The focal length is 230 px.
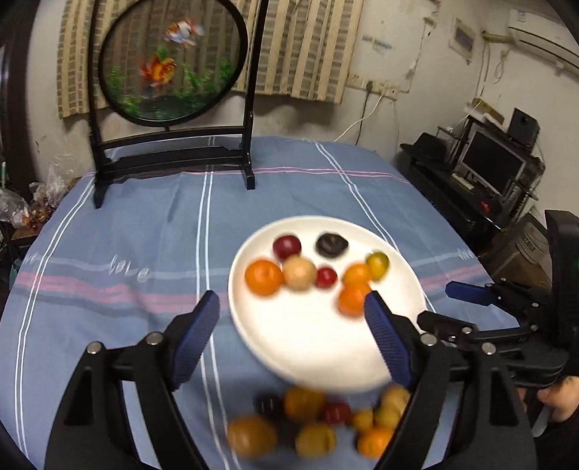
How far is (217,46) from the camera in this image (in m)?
0.301

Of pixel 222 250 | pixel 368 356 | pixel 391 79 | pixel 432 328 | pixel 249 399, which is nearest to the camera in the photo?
pixel 432 328

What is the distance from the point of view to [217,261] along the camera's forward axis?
305mm

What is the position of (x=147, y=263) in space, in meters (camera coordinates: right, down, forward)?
(-0.201, 0.041, 0.279)

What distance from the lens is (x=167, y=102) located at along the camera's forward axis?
34.3 cm

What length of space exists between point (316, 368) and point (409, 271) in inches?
7.62

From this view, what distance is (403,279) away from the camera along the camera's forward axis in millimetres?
303

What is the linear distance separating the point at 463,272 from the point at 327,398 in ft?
1.149

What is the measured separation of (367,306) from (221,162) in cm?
44.5

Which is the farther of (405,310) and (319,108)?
(319,108)

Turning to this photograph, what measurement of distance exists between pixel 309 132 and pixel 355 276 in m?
1.010

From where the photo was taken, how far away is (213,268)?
0.970 feet

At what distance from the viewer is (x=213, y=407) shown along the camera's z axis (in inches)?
6.50

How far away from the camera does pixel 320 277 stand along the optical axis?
0.281 meters

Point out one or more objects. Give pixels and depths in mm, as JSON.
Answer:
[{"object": "blue striped tablecloth", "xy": [115, 234], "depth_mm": 301}, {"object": "white plate", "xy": [313, 349], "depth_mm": 230}, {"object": "orange fruit", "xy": [352, 299], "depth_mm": 245}]

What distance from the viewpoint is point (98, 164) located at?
34.3 centimetres

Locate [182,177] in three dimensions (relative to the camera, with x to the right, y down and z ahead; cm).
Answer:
(-23.0, -12.3, 44.5)

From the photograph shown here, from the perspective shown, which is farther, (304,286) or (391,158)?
(391,158)
